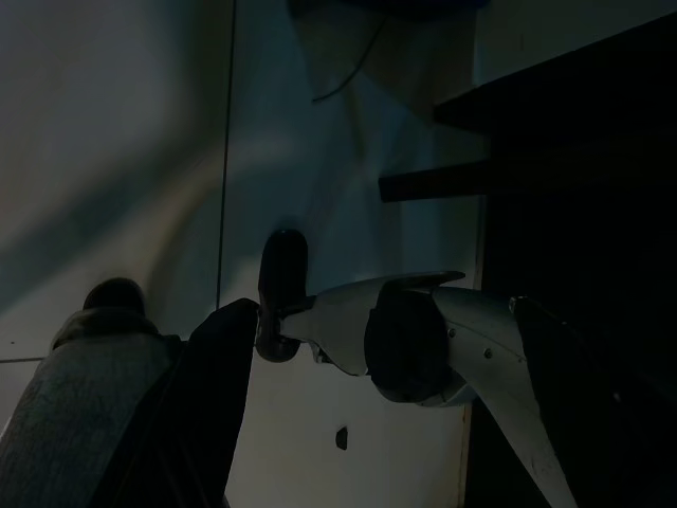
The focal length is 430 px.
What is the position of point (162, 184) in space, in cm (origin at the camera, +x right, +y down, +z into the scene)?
(-22.8, -8.7, 54.3)

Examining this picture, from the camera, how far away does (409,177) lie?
626 millimetres

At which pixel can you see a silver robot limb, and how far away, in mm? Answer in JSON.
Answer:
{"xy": [422, 338], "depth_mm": 283}

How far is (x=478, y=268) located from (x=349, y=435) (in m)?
0.376

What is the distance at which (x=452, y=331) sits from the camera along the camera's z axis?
0.284m

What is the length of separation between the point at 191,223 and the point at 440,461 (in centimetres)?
67.4

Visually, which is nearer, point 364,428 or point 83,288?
point 83,288

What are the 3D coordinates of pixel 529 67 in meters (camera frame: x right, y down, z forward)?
(0.259, -0.259, 0.599)

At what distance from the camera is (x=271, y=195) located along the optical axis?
609 mm

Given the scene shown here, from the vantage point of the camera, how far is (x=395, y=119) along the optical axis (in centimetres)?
69.8

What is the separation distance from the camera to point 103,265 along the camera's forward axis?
1.715 ft

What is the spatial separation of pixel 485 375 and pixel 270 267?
0.384 m

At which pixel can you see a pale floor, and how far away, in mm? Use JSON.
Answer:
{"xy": [126, 159], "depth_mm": 522}

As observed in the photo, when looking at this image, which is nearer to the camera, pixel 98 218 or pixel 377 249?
pixel 98 218

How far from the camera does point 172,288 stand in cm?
56.5

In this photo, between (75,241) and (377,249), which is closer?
(75,241)

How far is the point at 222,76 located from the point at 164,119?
0.303 ft

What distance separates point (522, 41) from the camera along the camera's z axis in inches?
23.39

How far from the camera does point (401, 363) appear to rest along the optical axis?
0.292m
